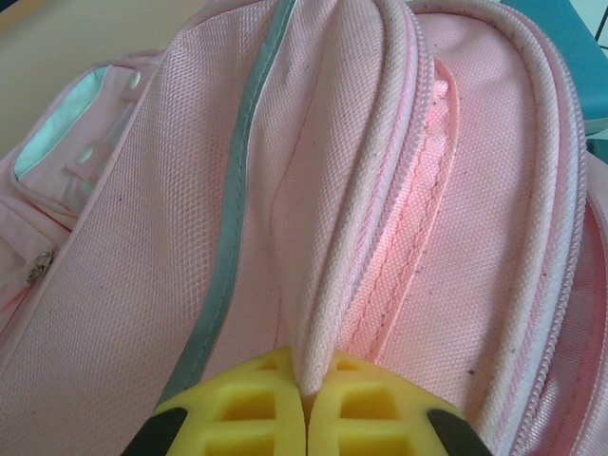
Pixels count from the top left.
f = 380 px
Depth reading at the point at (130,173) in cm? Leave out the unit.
11.3
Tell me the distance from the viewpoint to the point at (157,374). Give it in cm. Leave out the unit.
9.9
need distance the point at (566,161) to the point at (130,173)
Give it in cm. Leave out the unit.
11.5
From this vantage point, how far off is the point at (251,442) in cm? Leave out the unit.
5.9
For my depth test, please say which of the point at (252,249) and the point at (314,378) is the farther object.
point at (252,249)
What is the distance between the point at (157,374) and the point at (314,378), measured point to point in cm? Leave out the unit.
4.9
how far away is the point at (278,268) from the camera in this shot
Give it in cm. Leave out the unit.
9.0
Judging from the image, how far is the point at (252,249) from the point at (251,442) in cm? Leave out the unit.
4.8
